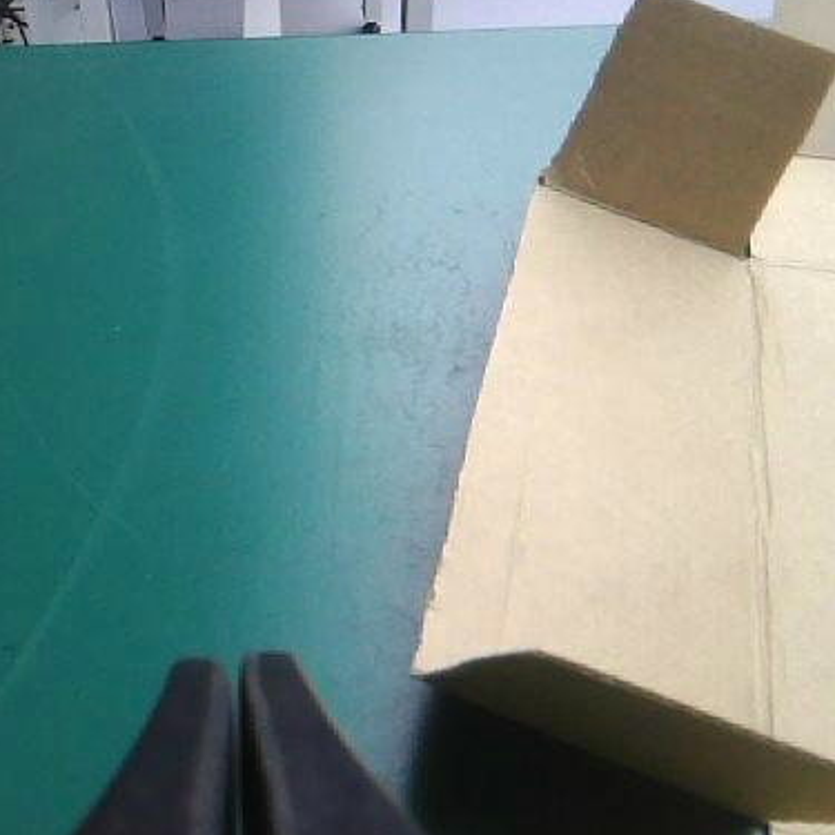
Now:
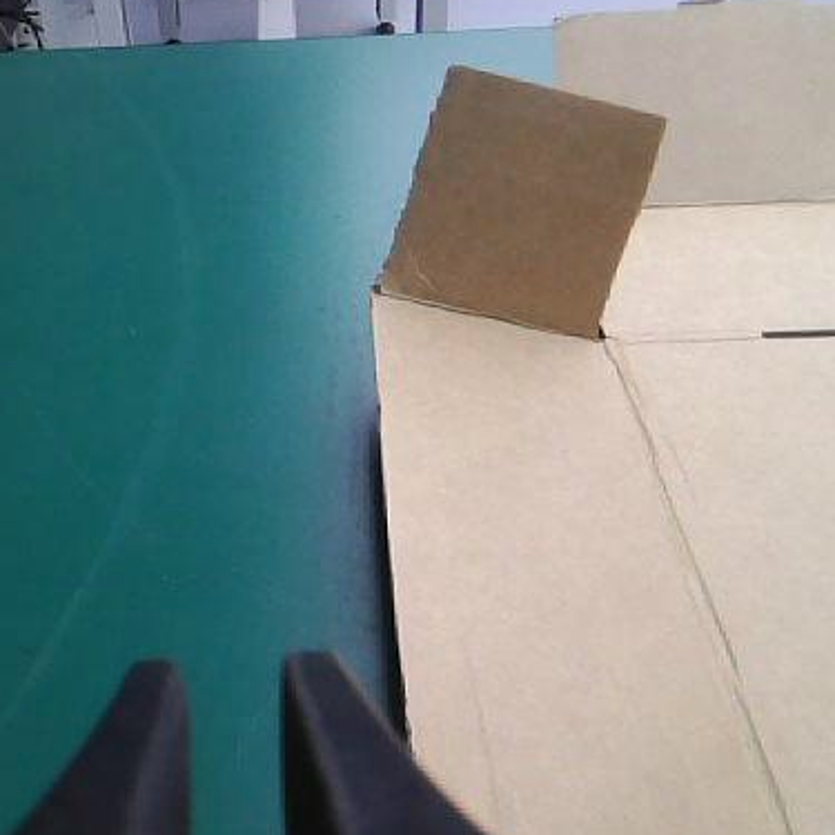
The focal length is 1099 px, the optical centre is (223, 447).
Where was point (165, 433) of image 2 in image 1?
[149, 430]
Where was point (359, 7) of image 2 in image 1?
[344, 7]
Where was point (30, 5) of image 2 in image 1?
[15, 1]
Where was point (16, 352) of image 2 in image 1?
out of view
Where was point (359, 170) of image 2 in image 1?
[345, 168]
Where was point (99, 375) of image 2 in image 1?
[82, 372]
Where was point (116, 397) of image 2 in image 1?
[100, 394]
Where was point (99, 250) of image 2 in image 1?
[83, 246]
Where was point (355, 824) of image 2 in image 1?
on the gripper
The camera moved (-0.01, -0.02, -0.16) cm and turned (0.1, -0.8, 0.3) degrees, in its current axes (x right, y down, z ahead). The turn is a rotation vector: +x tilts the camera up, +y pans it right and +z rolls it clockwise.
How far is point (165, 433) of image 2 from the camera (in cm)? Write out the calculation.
Match in image 1: (149, 430)
Lens distortion: small
Corrected for the turn = (149, 430) rotated by (-0.1, 0.8, -0.3) degrees = (164, 432)
Parallax in x = 164 - 165 = -1 px, too small to triangulate
Depth by eye ≈ 42.4 cm
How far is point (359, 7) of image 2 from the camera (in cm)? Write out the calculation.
Match in image 1: (344, 7)
Lens distortion: small
Corrected for the turn = (344, 7) rotated by (-0.1, 0.8, -0.3) degrees = (357, 8)
Parallax in x = 357 - 359 = -2 px, too small to triangulate
Depth by eye ≈ 293.3 cm
